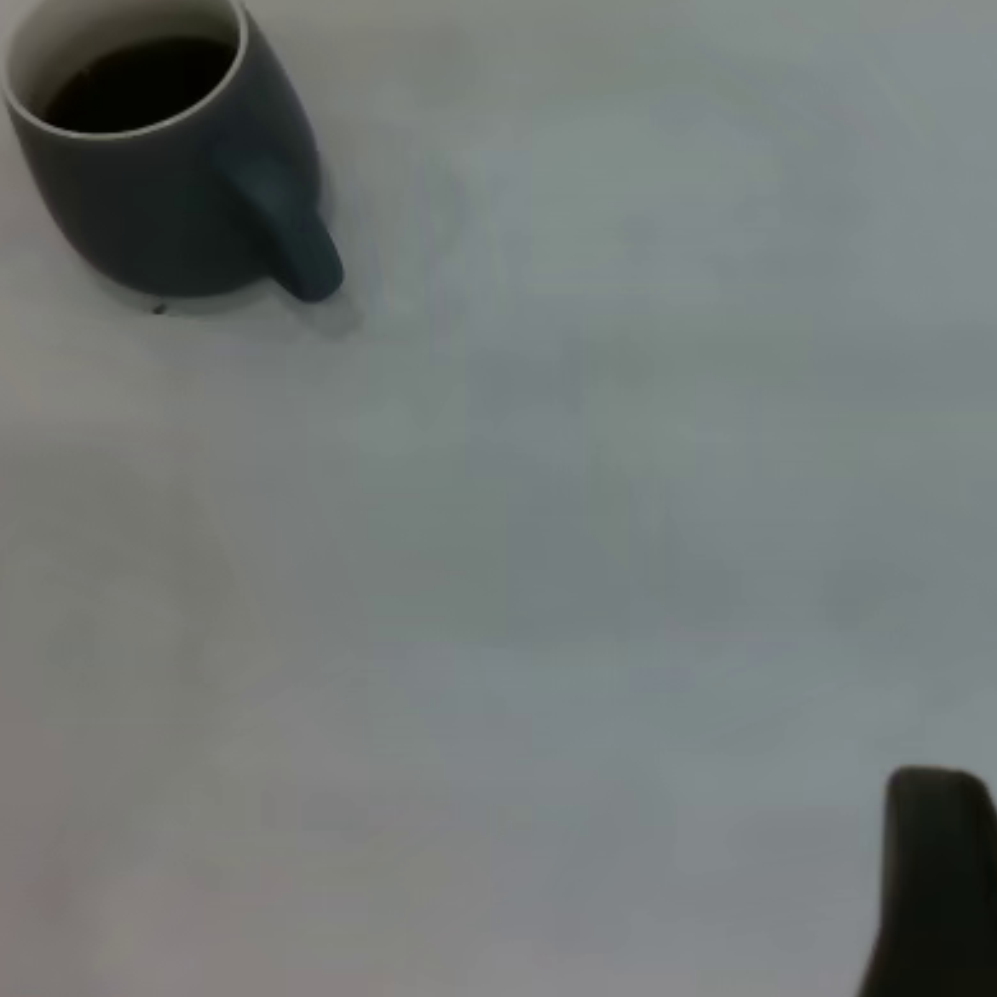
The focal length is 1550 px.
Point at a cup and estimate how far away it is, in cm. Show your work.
Position in the image: (203, 195)
Endpoints: (47, 202), (296, 96)
Span in the image = √((296 - 47)² + (202 - 96)²) = 271 px
Real span ≈ 9.0 cm
Distance = focal length × real span / span in the image = 1550 × 9.0 / 271 = 51.5 cm
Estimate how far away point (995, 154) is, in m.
0.59
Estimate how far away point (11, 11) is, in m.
0.63
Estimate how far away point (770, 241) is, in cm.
57.4
